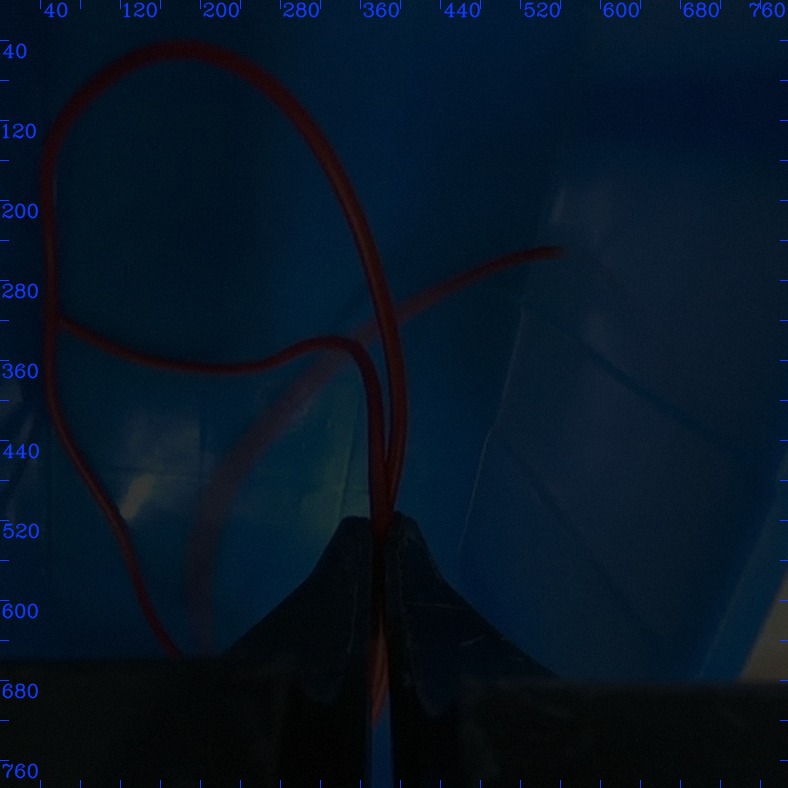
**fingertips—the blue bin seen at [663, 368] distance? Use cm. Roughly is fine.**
6 cm

